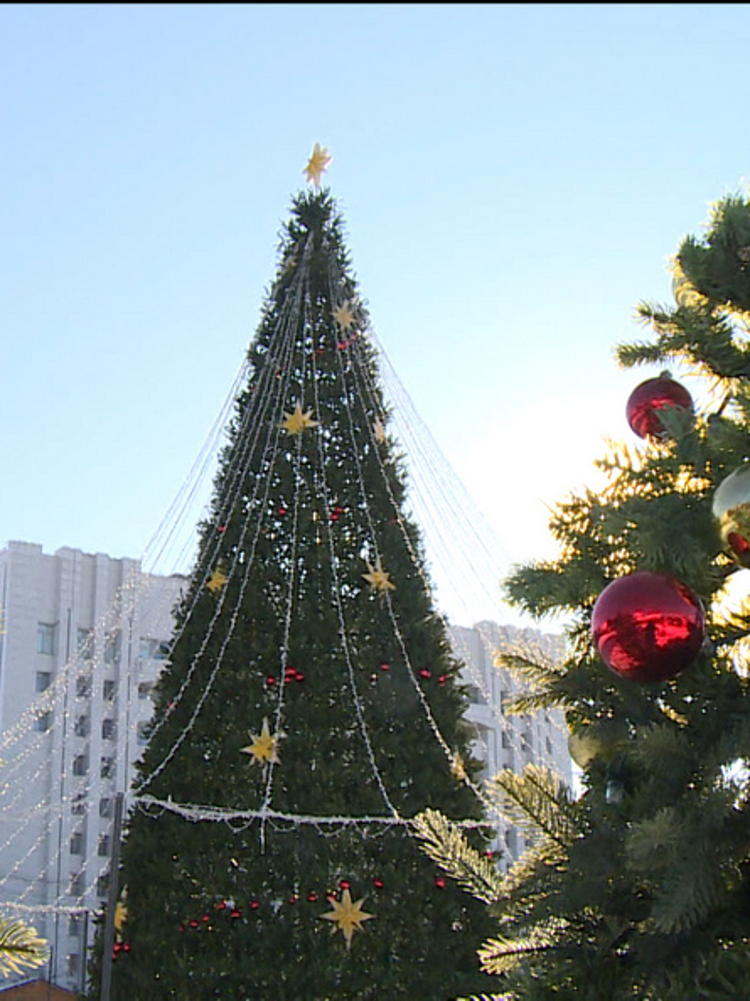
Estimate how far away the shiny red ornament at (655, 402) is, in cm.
457.8
